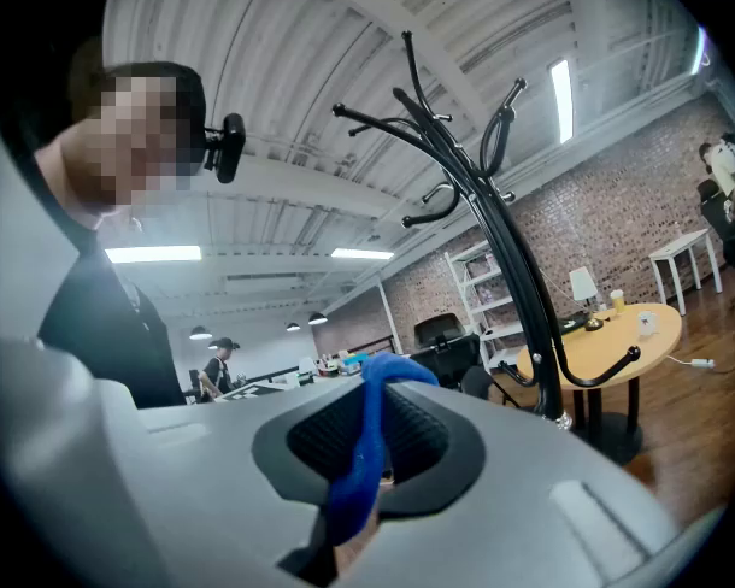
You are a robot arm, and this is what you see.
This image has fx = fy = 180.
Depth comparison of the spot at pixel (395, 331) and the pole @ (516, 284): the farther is the spot at pixel (395, 331).
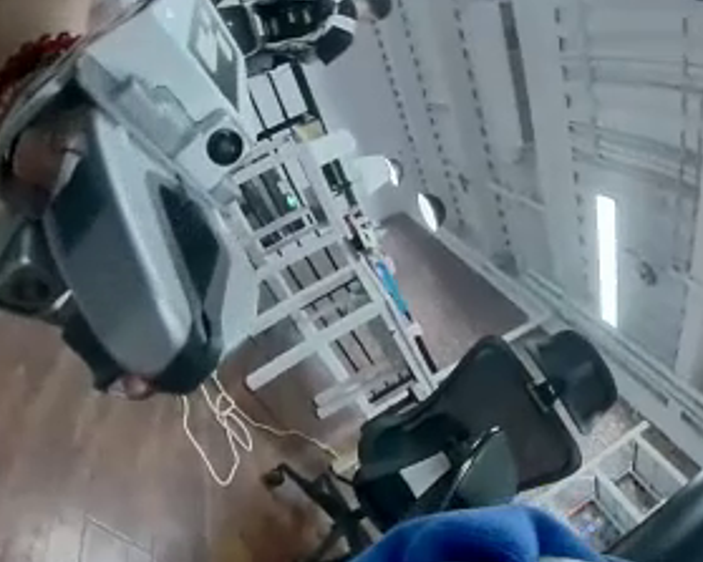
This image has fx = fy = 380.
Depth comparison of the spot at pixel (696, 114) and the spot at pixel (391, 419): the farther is the spot at pixel (696, 114).
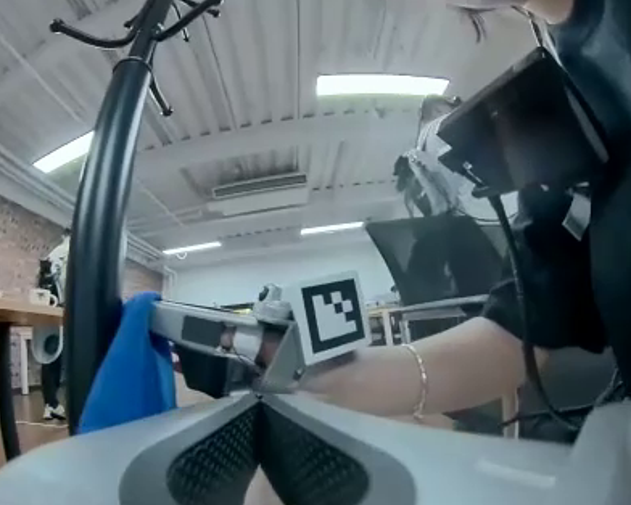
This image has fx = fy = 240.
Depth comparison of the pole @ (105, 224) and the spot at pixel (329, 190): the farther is the spot at pixel (329, 190).
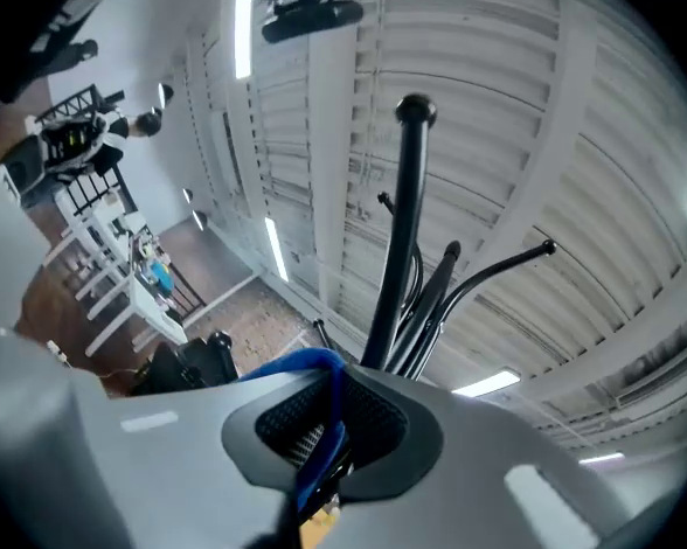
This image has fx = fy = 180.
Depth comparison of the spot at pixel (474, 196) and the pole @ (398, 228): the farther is the spot at pixel (474, 196).
